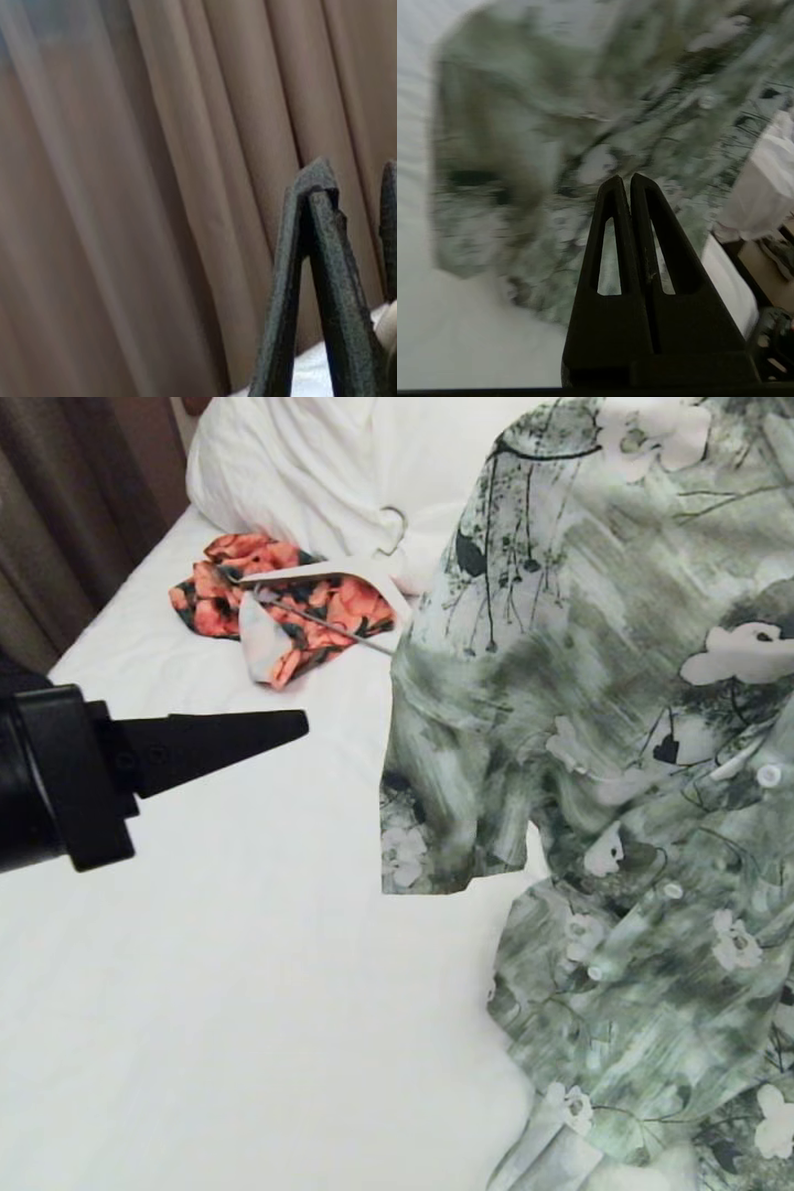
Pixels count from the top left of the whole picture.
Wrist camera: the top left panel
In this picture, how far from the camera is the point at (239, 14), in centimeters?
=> 167.6 cm
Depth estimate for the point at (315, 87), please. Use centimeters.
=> 178.4 cm
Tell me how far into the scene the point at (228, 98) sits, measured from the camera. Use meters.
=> 1.773 m
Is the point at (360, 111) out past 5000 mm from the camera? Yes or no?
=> no
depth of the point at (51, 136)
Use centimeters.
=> 163.7 cm
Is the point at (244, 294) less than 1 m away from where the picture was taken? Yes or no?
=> no
